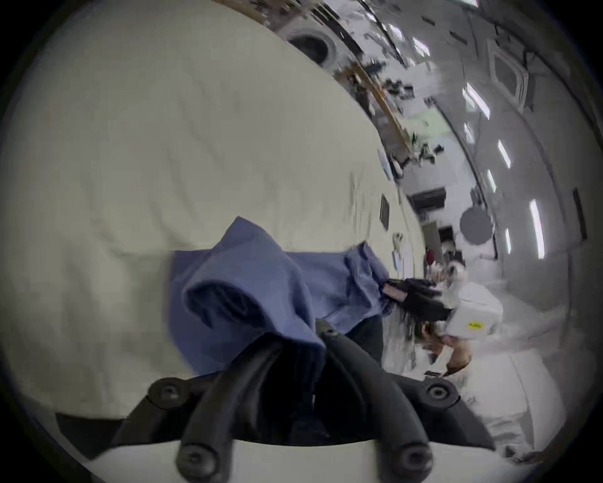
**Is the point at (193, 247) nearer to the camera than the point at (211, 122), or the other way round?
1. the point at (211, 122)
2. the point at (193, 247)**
2

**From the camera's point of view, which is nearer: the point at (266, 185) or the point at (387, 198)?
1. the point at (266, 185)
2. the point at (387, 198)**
1

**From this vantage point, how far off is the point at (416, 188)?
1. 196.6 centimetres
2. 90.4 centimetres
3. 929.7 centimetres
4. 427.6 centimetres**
4

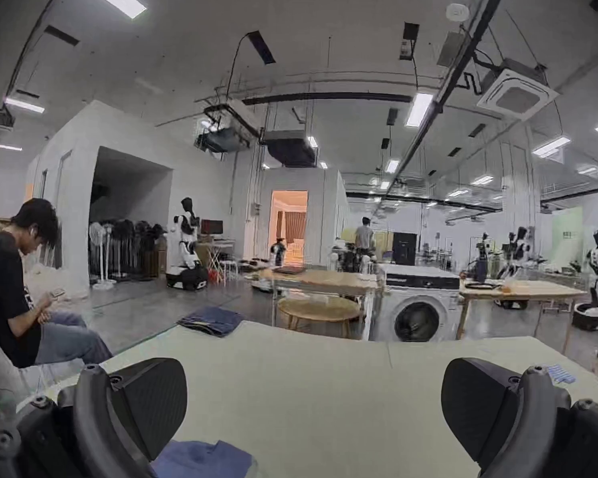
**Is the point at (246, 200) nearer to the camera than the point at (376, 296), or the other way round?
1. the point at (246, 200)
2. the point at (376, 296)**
2

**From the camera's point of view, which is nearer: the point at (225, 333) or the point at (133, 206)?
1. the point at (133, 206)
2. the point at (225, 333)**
2

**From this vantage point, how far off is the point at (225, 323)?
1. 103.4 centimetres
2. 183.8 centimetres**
1

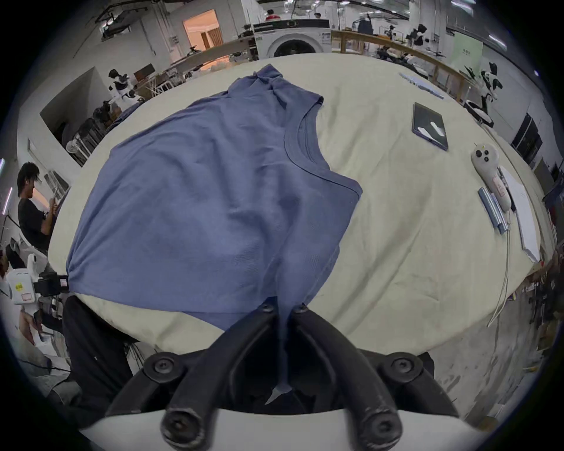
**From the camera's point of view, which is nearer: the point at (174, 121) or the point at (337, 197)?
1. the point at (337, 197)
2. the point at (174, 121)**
1

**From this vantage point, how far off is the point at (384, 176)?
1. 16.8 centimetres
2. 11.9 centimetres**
1

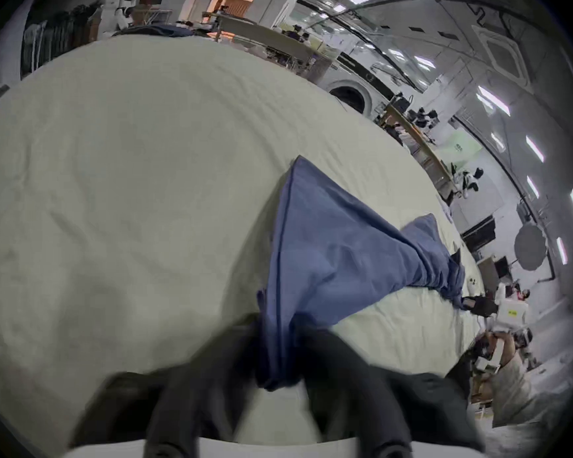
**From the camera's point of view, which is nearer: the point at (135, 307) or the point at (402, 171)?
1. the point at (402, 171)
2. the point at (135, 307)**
2

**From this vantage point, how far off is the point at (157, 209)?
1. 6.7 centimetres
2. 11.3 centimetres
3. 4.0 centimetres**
2

